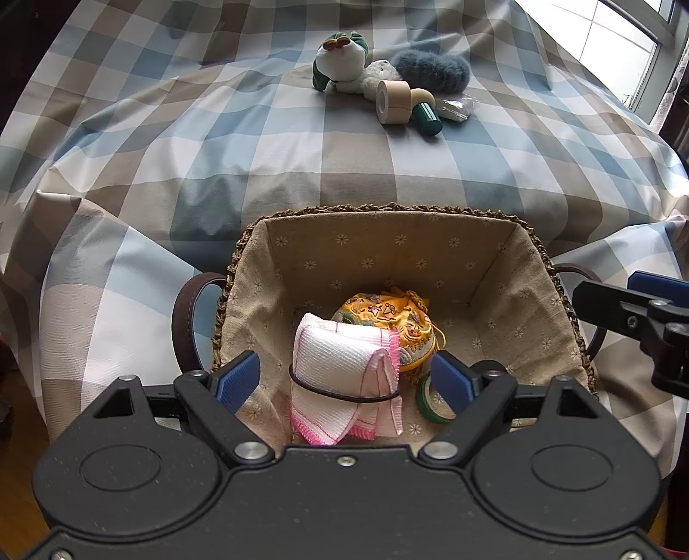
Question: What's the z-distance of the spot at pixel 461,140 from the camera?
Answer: The spot at pixel 461,140 appears at a camera distance of 29.9 cm.

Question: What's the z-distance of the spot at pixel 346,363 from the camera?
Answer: The spot at pixel 346,363 appears at a camera distance of 17.6 cm.

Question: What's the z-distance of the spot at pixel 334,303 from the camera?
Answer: The spot at pixel 334,303 appears at a camera distance of 28.0 cm.

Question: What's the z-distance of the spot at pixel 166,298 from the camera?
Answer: The spot at pixel 166,298 appears at a camera distance of 20.2 cm.

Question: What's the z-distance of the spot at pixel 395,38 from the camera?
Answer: The spot at pixel 395,38 appears at a camera distance of 44.9 cm.

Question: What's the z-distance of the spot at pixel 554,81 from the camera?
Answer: The spot at pixel 554,81 appears at a camera distance of 46.4 cm.

